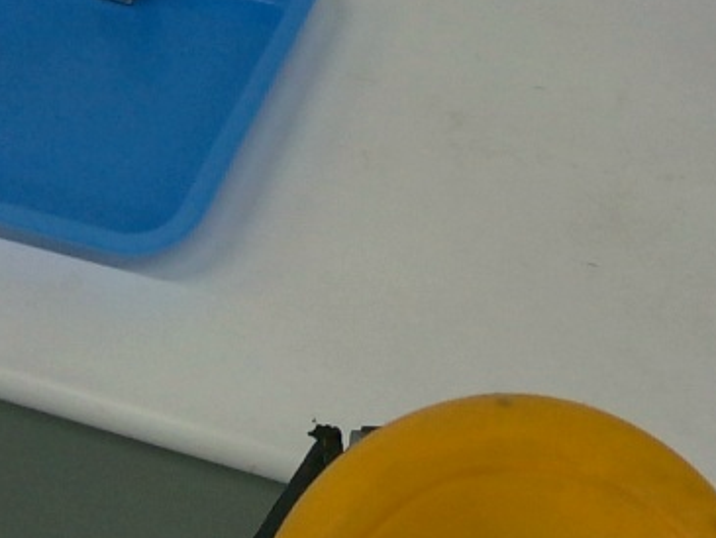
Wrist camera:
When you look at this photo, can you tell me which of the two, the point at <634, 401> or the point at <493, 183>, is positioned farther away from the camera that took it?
The point at <493, 183>.

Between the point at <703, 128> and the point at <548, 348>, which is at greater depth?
The point at <703, 128>.

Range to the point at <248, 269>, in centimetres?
About 41.4 cm.

